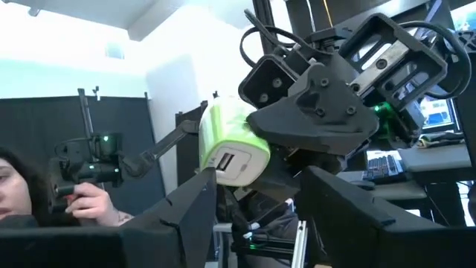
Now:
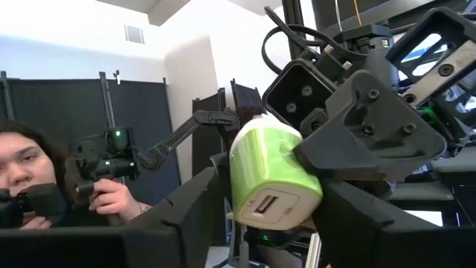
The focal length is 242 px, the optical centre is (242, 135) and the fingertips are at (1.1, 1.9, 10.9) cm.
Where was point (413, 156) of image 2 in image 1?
[353, 132]
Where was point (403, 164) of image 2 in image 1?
[345, 139]
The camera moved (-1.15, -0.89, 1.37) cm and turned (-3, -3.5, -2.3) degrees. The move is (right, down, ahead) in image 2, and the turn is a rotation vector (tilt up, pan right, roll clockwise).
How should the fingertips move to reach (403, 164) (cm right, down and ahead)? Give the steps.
Match in image 1: (345, 139)
Lens distortion: small
With the camera's turn undone = (345, 139) rotated by (3, 3.5, 2.3) degrees = (363, 131)
Disparity in x = 363 - 403 = -40 px
Pixels from centre = 363 - 242 = 121 px
Depth = (focal length * move right - pixels from centre * move ahead) / disparity = (242 * (-1.15) - 121 * 1.37) / (-40) = (-278.3 - 165.77) / (-40) = -444.07 / (-40) = 11.1 cm
Right of the camera = (x - centre x) * depth / focal length = (403 - 242) * 11.1 / 242 = 7.4 cm
Down from the camera = (y - centre y) * depth / focal length = (164 - 135) * 11.1 / 242 = 1.3 cm
From the fingertips = (right, down, depth) - fingertips = (7.4, 1.3, 11.1) - (1.1, 1.9, 10.9) = (6.3, -0.6, 0.2) cm
Between the fingers? no
